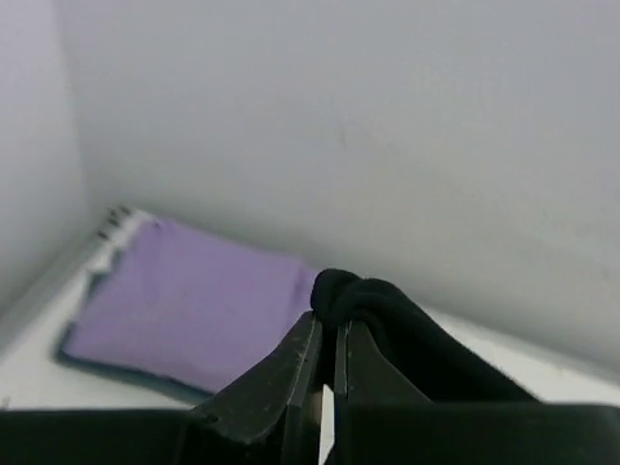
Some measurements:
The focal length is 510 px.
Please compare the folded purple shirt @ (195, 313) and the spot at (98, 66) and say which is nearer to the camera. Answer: folded purple shirt @ (195, 313)
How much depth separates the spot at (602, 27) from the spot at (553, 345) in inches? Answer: 10
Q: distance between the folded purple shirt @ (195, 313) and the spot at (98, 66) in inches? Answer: 14
